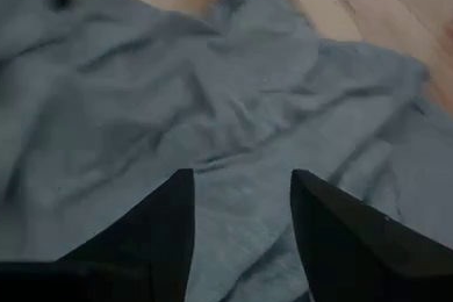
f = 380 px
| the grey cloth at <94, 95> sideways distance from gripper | Left 0.101 m. |
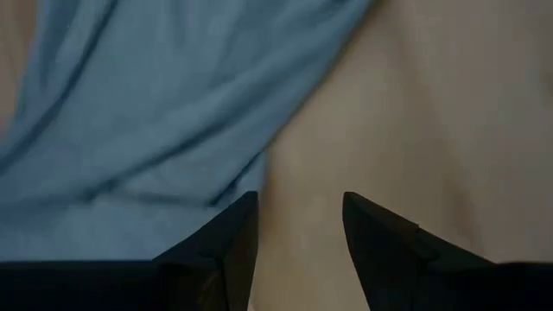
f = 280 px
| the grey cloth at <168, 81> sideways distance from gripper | Left 0.088 m. |
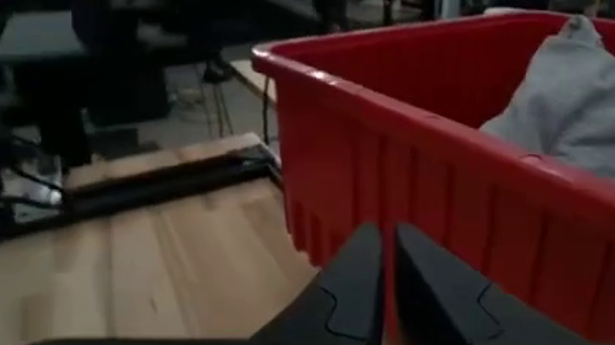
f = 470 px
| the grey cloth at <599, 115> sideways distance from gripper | Right 0.139 m. |
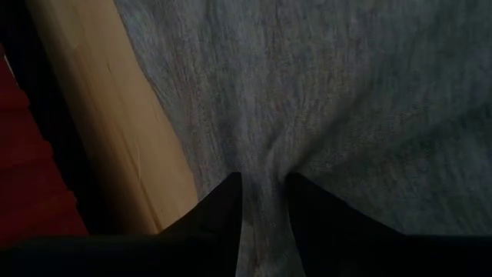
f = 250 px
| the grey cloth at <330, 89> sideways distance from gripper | Right 0.022 m. |
